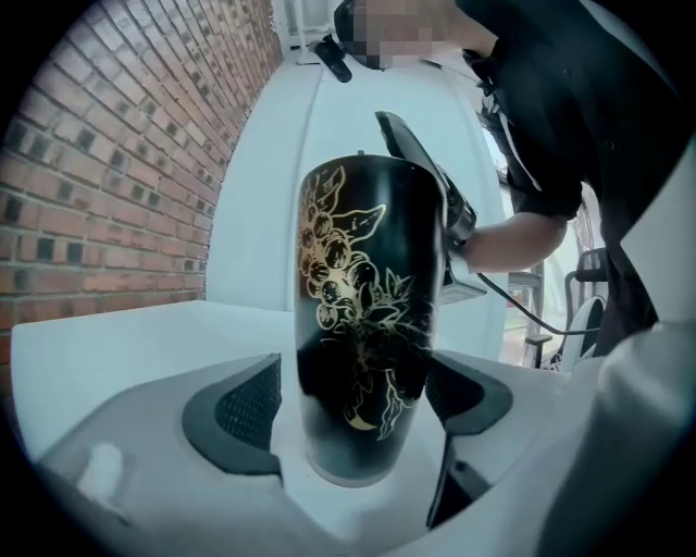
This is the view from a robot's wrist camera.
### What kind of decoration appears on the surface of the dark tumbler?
Gold botanical line art with berries and leaves

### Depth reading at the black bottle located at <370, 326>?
About 0.078 m.

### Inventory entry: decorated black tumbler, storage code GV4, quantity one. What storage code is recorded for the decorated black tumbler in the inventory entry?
GV4

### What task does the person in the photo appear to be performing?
Using a handheld corded device near a tumbler

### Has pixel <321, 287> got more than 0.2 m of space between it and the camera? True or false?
False.

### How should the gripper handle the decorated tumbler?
Grasp it gently around its sides, keeping it upright and avoiding scratches to the gold design.

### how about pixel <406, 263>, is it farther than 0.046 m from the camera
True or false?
True.

